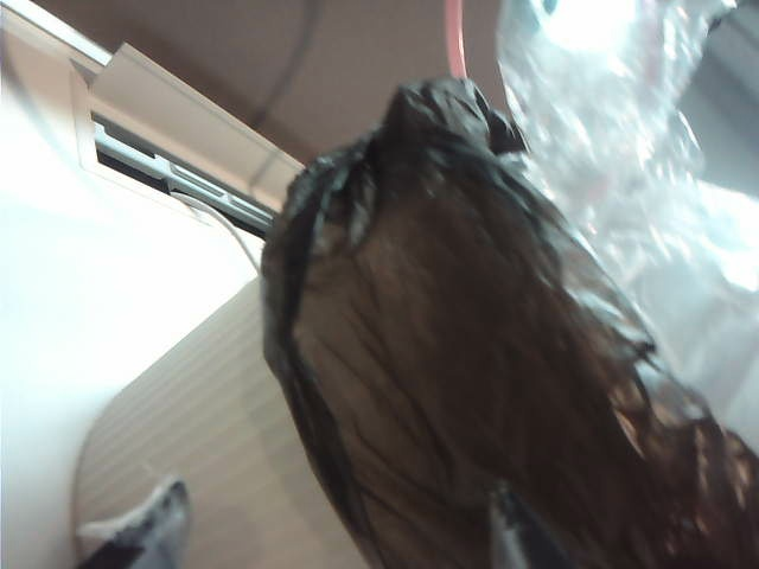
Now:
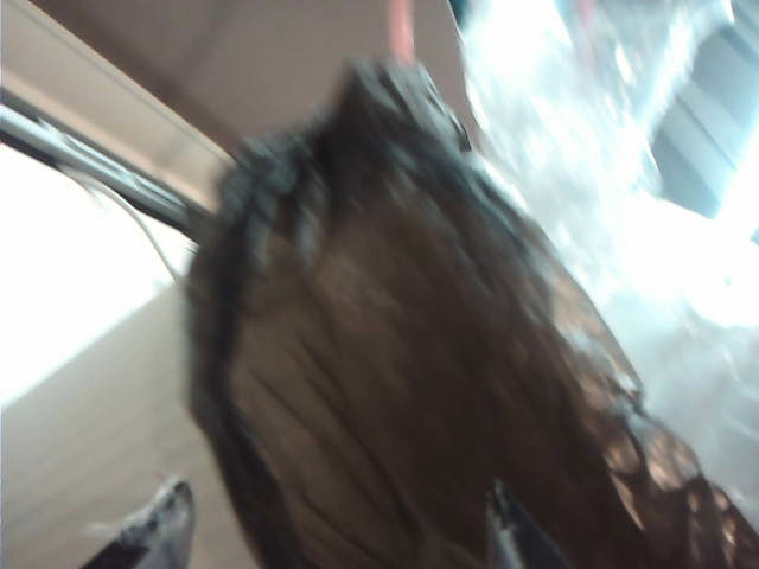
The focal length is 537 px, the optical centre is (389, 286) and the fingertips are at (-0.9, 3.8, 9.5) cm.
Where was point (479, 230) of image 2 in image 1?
[498, 211]
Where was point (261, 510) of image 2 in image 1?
[320, 436]
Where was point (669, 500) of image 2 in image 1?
[671, 435]
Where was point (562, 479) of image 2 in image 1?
[570, 414]
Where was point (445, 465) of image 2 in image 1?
[471, 404]
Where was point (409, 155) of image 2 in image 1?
[441, 154]
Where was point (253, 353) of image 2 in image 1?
[316, 319]
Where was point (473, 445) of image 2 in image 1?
[494, 386]
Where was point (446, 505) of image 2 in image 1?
[473, 438]
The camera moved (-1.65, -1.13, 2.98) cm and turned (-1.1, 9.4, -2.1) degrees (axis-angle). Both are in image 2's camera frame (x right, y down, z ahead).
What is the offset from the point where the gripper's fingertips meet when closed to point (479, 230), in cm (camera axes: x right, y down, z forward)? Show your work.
Match in image 1: (498, 211)
Lens distortion: small
Without the rotation = (498, 211) rotated by (1.1, -9.4, 2.1) degrees = (411, 204)
Shift in x = 411 - 479 = -68 px
Pixels from centre = 411 - 389 = 22 px
Depth = (focal length * move right - pixels from centre * move ahead) / shift = (537 * (-1.65) - 22 * 2.98) / (-68) = (-886.05 - 65.56) / (-68) = -951.61 / (-68) = 14.0 cm
Right of the camera = (x - centre x) * depth / focal length = (479 - 389) * 14.0 / 537 = 2.3 cm
Down from the camera = (y - centre y) * depth / focal length = (230 - 286) * 14.0 / 537 = -1.5 cm
From the fingertips = (right, down, depth) - fingertips = (2.3, -1.5, 14.0) - (-0.9, 3.8, 9.5) = (3.2, -5.3, 4.5) cm
Would the fingertips close on that exact spot? no
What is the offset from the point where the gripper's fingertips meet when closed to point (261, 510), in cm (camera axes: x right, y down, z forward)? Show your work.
Match in image 1: (320, 436)
Lens distortion: small
Without the rotation = (320, 436) rotated by (1.1, -9.4, 2.1) degrees = (223, 426)
Shift in y = 426 - 510 = -84 px
Pixels from centre = 426 - 286 = 140 px
Depth = (focal length * move down - pixels from centre * move ahead) / shift = (537 * (-1.13) - 140 * 2.98) / (-84) = (-606.81 - 417.2) / (-84) = -1024.01 / (-84) = 12.2 cm
Right of the camera = (x - centre x) * depth / focal length = (261 - 389) * 12.2 / 537 = -2.9 cm
Down from the camera = (y - centre y) * depth / focal length = (510 - 286) * 12.2 / 537 = 5.1 cm
From the fingertips = (right, down, depth) - fingertips = (-2.9, 5.1, 12.2) - (-0.9, 3.8, 9.5) = (-2.0, 1.3, 2.7) cm
Would the fingertips close on that exact spot? no
